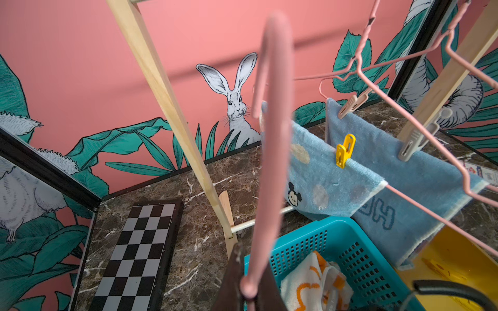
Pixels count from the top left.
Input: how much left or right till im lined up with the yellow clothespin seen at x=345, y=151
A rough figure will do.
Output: right: 13 cm
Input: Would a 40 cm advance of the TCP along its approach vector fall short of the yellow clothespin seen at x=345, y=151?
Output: no
